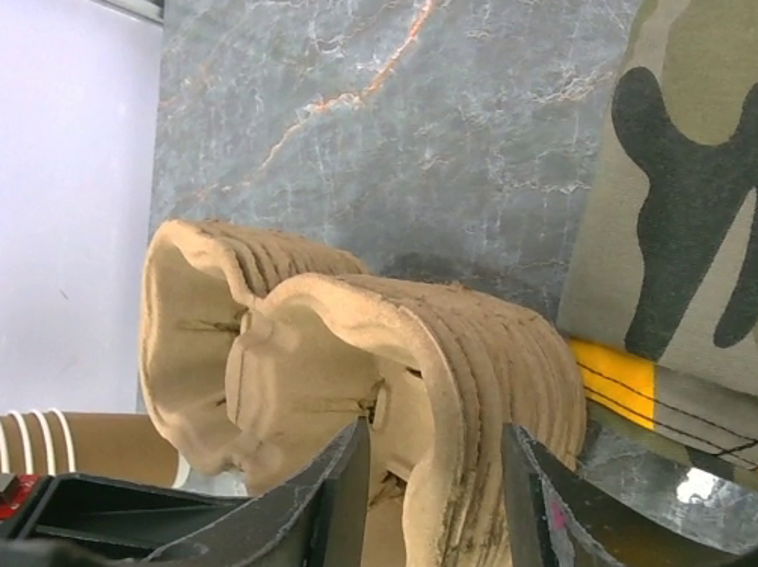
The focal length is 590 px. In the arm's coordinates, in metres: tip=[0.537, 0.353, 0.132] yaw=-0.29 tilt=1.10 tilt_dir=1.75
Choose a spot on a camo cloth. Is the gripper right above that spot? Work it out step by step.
Camo cloth: pixel (749, 278)
Going straight down, the gripper lands at: (451, 434)
Gap right in the image ≈ 0.057 m
Gap up in the image ≈ 0.043 m
Image right, in the arm's axes = (cos(yaw), sin(yaw)) = (cos(-0.29), sin(-0.29)) = (0.958, -0.286)
Image up, in the arm's axes = (-sin(yaw), cos(yaw)) = (0.286, 0.958)
Move = gap right · image right + gap up · image up = 0.057 · (0.958, -0.286) + 0.043 · (0.286, 0.958) = (0.067, 0.025) m
Target = tip + move = (0.537, 0.353) + (0.067, 0.025) = (0.604, 0.378) m
Length of the move = √(0.067² + 0.025²) = 0.072 m
Lined up (within 0.02 m)? 0.072 ≥ 0.02, so no
